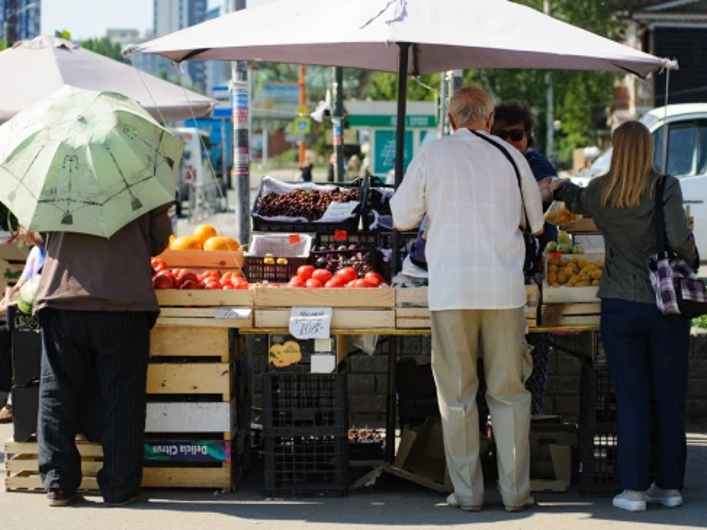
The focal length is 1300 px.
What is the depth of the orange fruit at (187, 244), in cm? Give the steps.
Edge pixels: (168, 247), (200, 245)
Real size ≈ 21.1 cm
Apparent size = sqrt((200 - 168)^2 + (247 - 245)^2) = 32 px
Distance = focal length * real size / apparent size = 1300 * 21.1 / 32 = 857.2 cm
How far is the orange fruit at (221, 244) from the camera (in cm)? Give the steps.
Edge pixels: (203, 245), (239, 245)
Real size ≈ 23.8 cm
Apparent size = 239 - 203 = 36 px
Distance = focal length * real size / apparent size = 1300 * 23.8 / 36 = 859.4 cm
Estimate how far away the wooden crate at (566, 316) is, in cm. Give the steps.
Edge pixels: (539, 314), (600, 314)
Real size ≈ 33.0 cm
Apparent size = 600 - 539 = 61 px
Distance = focal length * real size / apparent size = 1300 * 33.0 / 61 = 703.3 cm
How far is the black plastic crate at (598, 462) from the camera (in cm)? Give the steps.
Edge pixels: (598, 430), (598, 496)
Real size ≈ 35.6 cm
Apparent size = 496 - 430 = 66 px
Distance = focal length * real size / apparent size = 1300 * 35.6 / 66 = 701.2 cm
